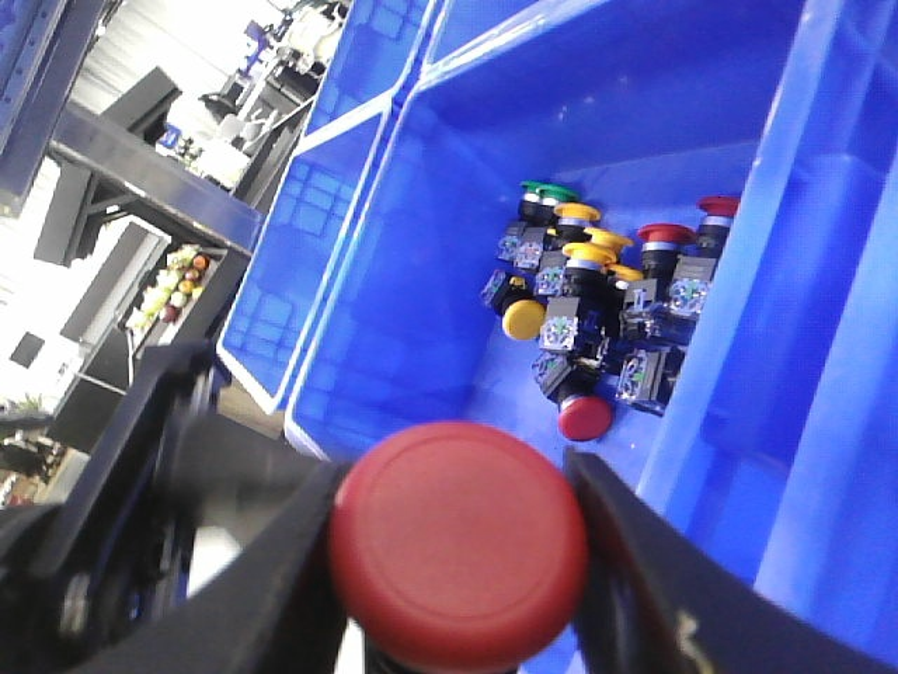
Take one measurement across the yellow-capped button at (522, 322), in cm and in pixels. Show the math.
Physical size ≈ 3.4 cm
Edges: (519, 338), (527, 300)
Size in pixels = √((527 − 519)² + (338 − 300)²) = 39 px
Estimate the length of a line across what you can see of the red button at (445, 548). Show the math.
Physical size ≈ 3.5 cm
Edges: (330, 548), (585, 548)
Size in pixels = 585 − 330 = 255 px
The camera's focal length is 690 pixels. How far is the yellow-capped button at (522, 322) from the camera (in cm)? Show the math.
Distance = focal length × physical size / size in pixels = 690 × 3.4 / 39 = 60.2 cm
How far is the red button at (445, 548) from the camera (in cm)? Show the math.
Distance = focal length × physical size / size in pixels = 690 × 3.5 / 255 = 9.5 cm
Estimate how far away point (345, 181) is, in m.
1.012
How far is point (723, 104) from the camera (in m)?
0.436
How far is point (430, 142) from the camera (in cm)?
60.6
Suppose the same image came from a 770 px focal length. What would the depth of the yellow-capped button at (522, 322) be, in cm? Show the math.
Distance = focal length × physical size / size in pixels = 770 × 3.4 / 39 = 67.1 cm
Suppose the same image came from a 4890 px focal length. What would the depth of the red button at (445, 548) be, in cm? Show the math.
Distance = focal length × physical size / size in pixels = 4890 × 3.5 / 255 = 67.1 cm
